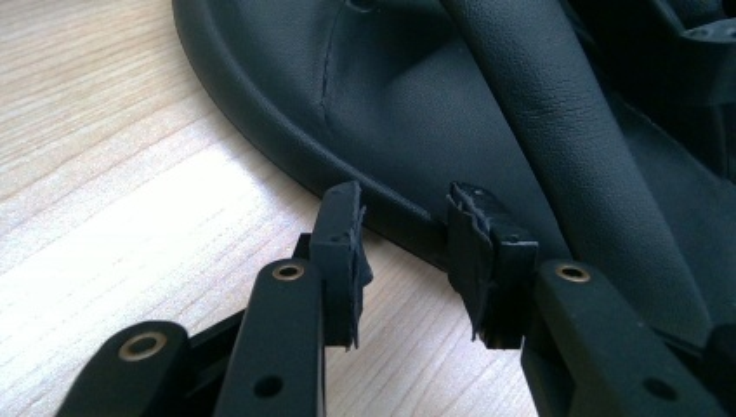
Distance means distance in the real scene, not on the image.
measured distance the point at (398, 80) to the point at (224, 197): 68 millimeters
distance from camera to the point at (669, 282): 92 millimeters
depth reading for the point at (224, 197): 118 millimeters
